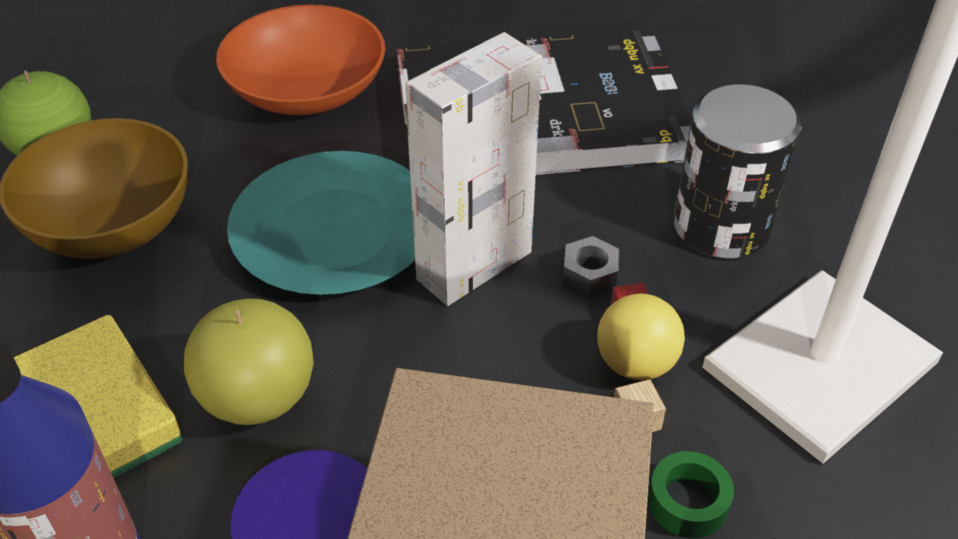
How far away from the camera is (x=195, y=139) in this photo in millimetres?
882

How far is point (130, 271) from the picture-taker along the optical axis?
2.550ft

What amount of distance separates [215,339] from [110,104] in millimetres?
368

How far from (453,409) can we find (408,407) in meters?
0.024

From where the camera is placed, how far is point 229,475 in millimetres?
657

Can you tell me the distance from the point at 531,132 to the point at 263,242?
0.732ft

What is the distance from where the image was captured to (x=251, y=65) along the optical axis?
0.933m

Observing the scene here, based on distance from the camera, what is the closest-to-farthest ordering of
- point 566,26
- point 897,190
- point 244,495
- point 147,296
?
point 897,190 < point 244,495 < point 147,296 < point 566,26

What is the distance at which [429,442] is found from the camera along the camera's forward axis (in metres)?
0.557

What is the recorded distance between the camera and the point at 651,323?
67.2cm

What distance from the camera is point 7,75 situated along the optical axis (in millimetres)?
944

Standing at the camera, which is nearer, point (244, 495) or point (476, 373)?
point (244, 495)

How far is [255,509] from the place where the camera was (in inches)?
25.02

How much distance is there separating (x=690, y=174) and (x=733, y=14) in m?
0.327

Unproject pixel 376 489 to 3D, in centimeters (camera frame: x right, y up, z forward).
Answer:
(-5.2, -11.2, 53.7)

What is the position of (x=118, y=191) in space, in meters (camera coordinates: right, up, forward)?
(-0.283, 0.061, 0.830)

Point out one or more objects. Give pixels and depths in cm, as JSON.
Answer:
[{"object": "nut", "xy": [591, 256], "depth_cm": 77.6}, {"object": "bowl", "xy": [301, 58], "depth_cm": 95.5}]

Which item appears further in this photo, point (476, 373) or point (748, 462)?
point (476, 373)
